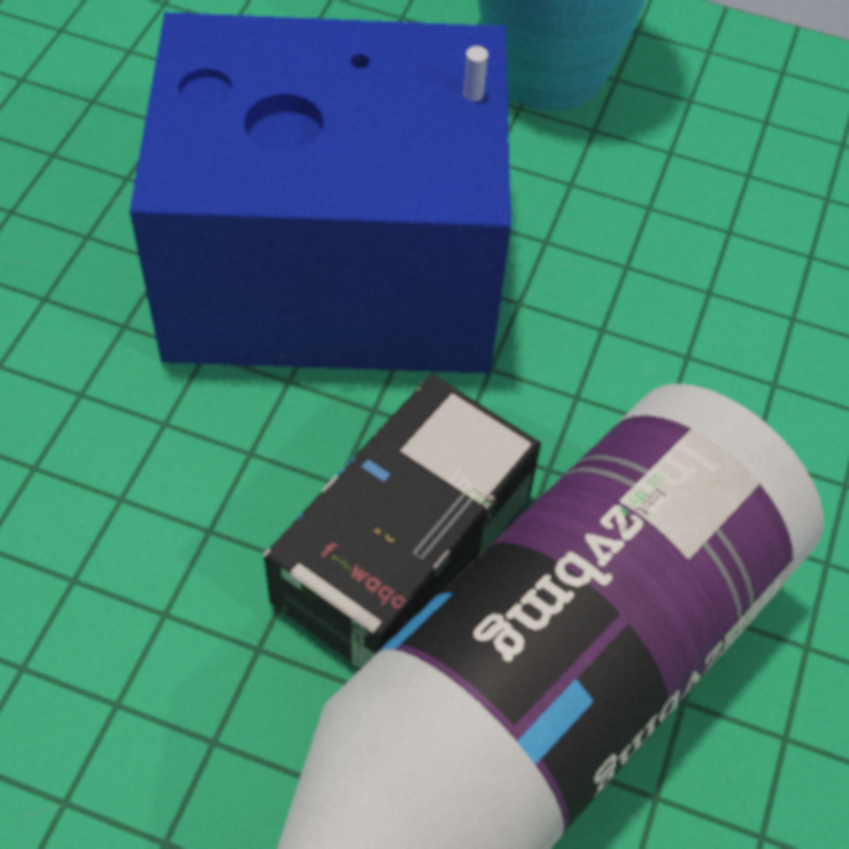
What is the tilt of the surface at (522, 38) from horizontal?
80°
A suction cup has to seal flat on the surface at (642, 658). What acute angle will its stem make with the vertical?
42°
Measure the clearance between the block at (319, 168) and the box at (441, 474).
2 centimetres
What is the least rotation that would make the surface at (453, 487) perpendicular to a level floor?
90°
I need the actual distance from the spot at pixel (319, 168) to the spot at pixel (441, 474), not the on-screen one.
10 centimetres
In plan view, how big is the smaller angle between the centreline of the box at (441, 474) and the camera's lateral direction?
53°
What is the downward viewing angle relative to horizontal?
57°
